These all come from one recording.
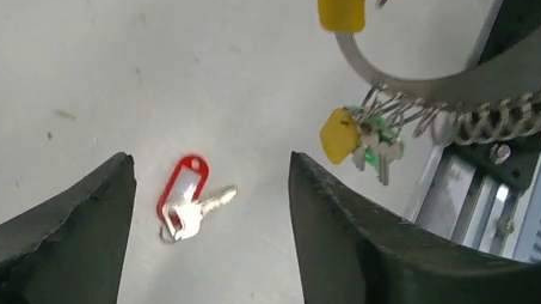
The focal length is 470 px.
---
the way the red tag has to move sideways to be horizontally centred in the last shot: right.
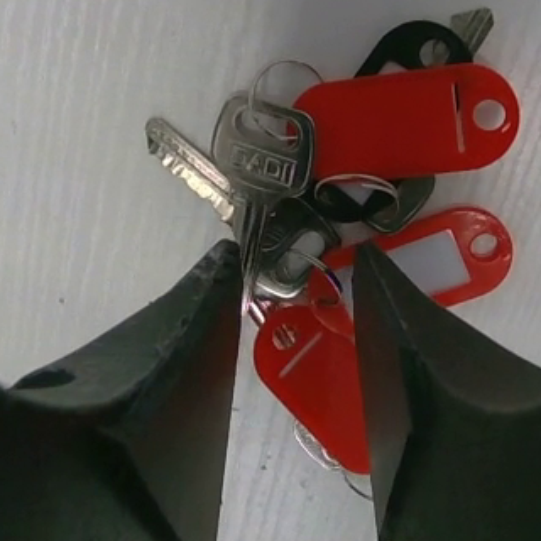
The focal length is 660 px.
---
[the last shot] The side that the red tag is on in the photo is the right.
